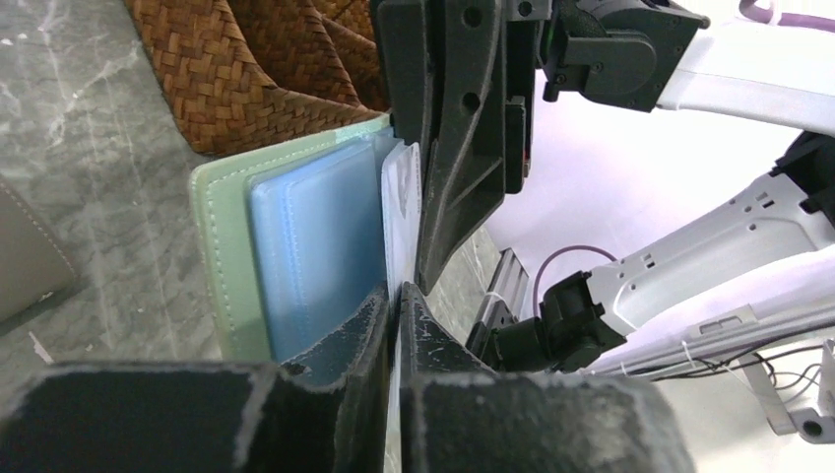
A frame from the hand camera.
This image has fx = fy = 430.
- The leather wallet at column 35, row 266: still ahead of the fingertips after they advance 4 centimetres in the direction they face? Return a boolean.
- false
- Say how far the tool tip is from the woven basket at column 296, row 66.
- approx. 29.3 centimetres
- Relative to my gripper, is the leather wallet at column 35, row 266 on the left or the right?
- left
